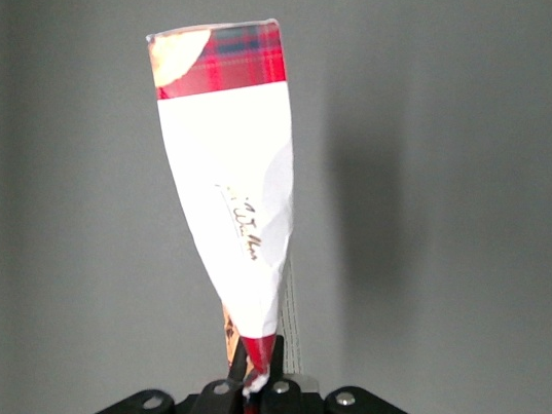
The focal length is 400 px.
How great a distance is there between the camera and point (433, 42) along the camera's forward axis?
1.273ft

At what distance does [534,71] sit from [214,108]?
386 mm

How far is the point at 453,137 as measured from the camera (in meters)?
0.393

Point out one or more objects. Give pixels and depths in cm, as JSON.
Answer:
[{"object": "cookie box", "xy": [230, 191], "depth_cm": 12.1}]

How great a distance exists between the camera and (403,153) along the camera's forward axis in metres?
0.400

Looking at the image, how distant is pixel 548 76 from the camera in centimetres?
37.8

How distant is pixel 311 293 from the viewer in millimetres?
424

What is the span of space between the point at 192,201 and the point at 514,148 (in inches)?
14.81

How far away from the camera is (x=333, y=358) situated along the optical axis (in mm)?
428

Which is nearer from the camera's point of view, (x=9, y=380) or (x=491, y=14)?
(x=491, y=14)

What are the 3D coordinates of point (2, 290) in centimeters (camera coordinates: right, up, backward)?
(-31.8, -9.7, -46.7)

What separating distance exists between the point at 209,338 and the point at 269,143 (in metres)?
0.371

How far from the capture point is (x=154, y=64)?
0.390ft

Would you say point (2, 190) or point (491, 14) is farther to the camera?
point (2, 190)

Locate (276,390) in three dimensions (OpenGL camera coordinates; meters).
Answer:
(0.000, -0.053, -0.112)

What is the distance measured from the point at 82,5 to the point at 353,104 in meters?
0.298

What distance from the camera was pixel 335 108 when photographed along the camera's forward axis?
40.4 cm

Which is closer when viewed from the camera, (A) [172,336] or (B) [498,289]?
(B) [498,289]
